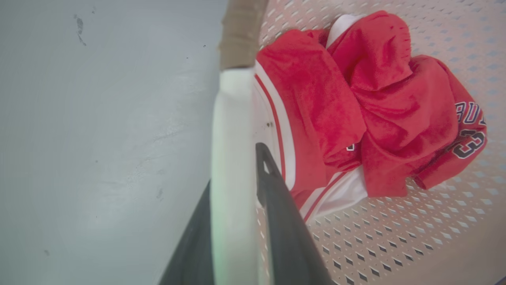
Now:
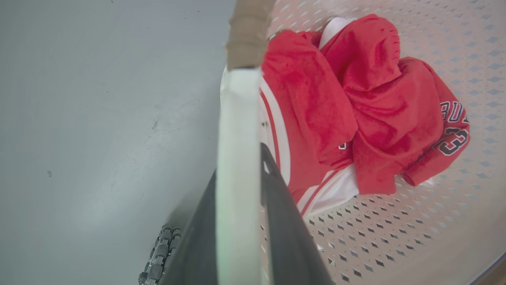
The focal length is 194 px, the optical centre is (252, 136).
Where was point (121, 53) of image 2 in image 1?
[103, 101]
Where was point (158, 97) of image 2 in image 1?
[157, 152]
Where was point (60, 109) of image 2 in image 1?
[44, 174]
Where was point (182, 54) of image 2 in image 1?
[181, 94]
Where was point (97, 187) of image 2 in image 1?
[101, 256]
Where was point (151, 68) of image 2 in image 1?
[144, 117]
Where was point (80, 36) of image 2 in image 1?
[48, 83]
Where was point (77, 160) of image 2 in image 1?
[74, 231]
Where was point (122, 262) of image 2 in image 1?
out of view
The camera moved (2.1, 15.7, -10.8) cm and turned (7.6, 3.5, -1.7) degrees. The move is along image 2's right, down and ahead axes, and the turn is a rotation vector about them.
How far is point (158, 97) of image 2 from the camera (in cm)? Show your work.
Same point in image 1: (157, 152)
Lens distortion: small
Corrected for the turn = (157, 152) rotated by (-7.6, -3.5, 1.7) degrees = (139, 176)
Shift in y = 176 − 97 = 79 px
Pixels from centre = 176 − 136 = 40 px
Depth = (focal length × move down − pixels from centre × move ahead) ÷ shift = (194 × 15.7 − 40 × (-10.8)) ÷ 79 = (3045.8 − (-432)) ÷ 79 = 3477.8 ÷ 79 = 44.0 cm
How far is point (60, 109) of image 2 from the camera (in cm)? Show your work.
Same point in image 1: (44, 174)
Lens distortion: too large to triangulate
Depth by eye ≈ 39.9 cm
